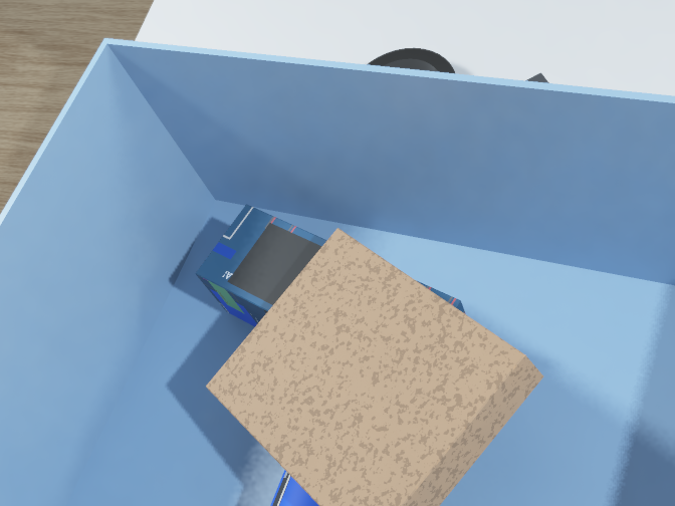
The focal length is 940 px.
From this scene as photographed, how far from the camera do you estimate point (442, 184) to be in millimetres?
709

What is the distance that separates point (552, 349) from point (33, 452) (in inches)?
15.92

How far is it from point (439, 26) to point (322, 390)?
43.7cm

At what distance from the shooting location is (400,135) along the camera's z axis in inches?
26.38

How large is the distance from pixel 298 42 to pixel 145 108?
253mm

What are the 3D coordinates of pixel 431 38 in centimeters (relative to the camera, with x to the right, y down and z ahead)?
(9.1, -20.8, 91.5)

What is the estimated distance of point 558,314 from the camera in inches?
28.72

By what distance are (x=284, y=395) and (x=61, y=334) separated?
193mm

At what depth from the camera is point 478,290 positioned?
0.759 meters

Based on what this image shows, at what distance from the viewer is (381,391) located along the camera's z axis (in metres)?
0.613

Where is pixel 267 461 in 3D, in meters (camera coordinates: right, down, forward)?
(-0.055, 0.163, 0.734)

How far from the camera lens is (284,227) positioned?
756 mm

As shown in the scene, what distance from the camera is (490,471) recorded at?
0.682 m

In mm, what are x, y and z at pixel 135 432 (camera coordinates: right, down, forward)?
(-169, 150, 780)

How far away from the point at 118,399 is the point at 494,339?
0.363m

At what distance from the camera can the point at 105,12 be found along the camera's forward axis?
2.462 meters

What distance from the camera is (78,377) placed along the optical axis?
0.748 meters
